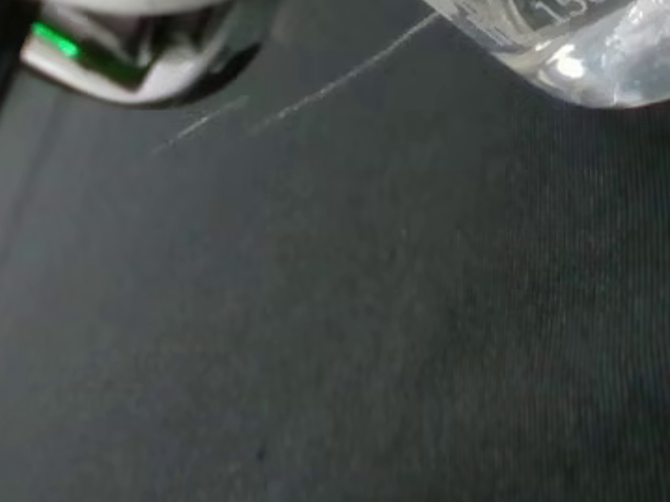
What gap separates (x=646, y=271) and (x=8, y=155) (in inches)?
15.62

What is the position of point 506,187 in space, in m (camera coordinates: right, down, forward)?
(0.023, -0.008, 0.153)

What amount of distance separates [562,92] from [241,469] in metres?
0.078

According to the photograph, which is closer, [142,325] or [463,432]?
[463,432]

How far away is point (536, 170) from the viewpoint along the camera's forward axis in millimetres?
149

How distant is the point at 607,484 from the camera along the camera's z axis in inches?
4.37

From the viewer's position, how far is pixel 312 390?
0.166 meters

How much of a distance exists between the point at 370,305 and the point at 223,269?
2.37 inches

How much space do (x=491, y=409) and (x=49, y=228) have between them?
0.812ft

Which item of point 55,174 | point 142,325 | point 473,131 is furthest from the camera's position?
point 55,174

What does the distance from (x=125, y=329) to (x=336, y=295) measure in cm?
8.6

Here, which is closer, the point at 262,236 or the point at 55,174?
the point at 262,236

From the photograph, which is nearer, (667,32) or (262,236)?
(667,32)

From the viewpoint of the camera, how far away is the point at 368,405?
0.152 m

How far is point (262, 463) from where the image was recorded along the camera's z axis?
16.7cm

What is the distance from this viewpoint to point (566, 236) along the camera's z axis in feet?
0.448

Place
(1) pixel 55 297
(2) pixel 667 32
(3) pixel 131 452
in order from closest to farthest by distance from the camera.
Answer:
1. (2) pixel 667 32
2. (3) pixel 131 452
3. (1) pixel 55 297

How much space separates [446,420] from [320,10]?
13.5 cm

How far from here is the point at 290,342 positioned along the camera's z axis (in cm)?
18.0

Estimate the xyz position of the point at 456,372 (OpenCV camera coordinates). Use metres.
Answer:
(0.015, 0.015, 0.140)

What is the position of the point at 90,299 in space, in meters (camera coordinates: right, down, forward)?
(-0.061, 0.012, 0.280)

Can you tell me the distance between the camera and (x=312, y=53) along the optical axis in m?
0.239

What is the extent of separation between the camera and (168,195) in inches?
10.65
